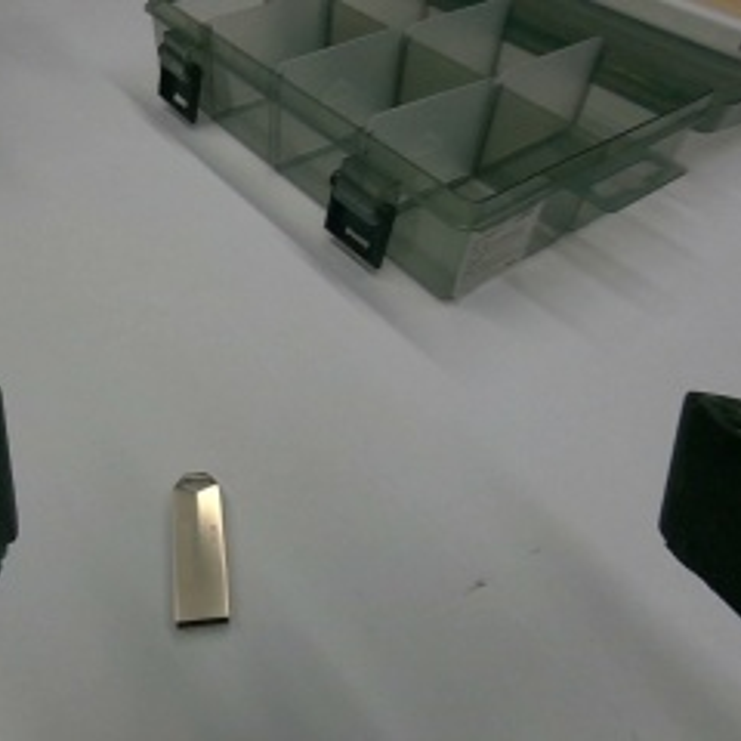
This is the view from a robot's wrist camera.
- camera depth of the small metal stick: 16.2 cm.
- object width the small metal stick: 1.3 cm.
